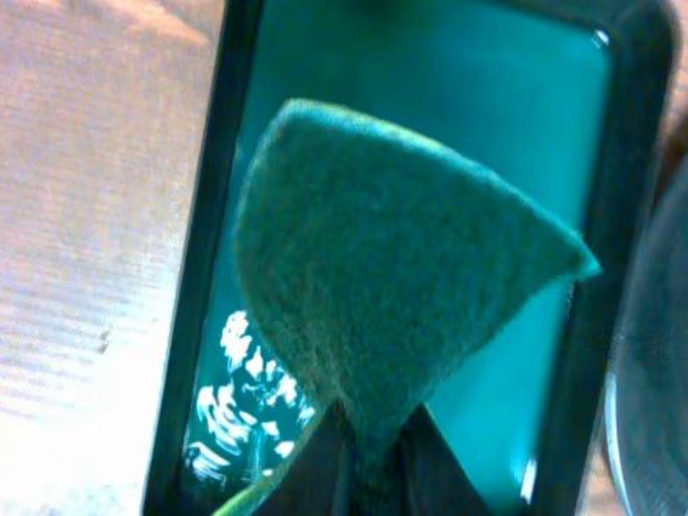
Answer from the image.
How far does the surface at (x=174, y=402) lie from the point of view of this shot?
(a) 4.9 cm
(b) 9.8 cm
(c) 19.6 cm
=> (c)
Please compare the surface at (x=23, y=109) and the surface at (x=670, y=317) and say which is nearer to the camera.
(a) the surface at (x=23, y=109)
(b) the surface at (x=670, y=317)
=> (a)
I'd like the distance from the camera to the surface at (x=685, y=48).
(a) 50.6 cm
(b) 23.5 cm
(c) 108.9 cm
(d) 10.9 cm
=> (b)
